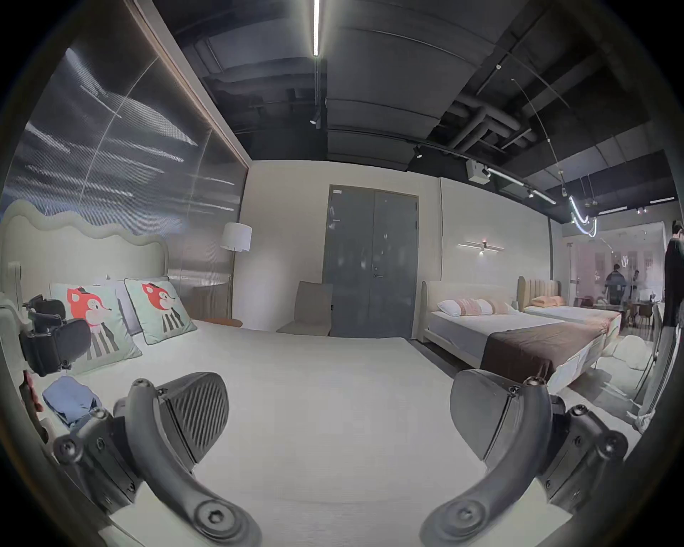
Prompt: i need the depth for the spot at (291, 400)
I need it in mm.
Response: I'd estimate 570 mm.

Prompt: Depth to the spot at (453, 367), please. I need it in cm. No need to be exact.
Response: Depth: 193 cm.

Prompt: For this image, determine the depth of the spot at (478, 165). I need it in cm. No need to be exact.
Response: It's about 292 cm away.

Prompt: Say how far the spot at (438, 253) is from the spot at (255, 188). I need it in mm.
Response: 3113 mm

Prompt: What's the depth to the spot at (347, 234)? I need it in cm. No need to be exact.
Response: Roughly 295 cm.

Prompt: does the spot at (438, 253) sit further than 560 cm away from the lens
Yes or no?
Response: no

